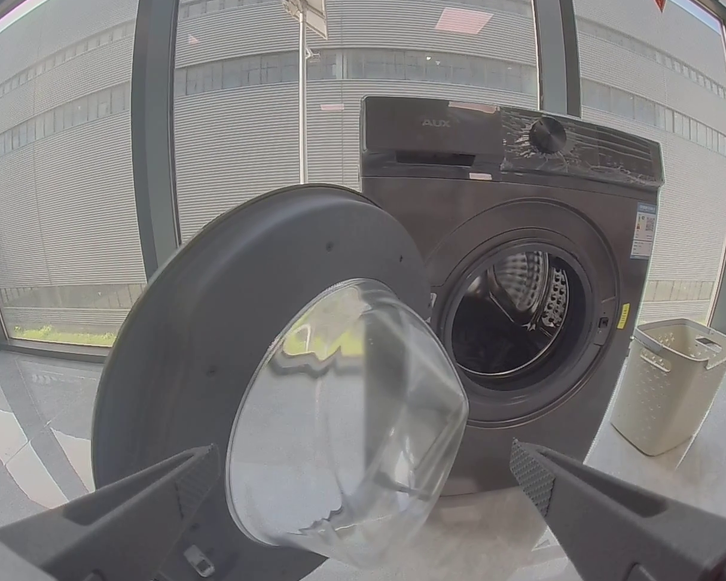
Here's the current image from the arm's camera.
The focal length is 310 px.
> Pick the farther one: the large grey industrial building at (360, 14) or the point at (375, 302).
The large grey industrial building at (360, 14)
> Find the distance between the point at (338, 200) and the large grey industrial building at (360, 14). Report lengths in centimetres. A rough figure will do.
108 centimetres
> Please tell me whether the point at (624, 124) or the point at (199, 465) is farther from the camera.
The point at (624, 124)
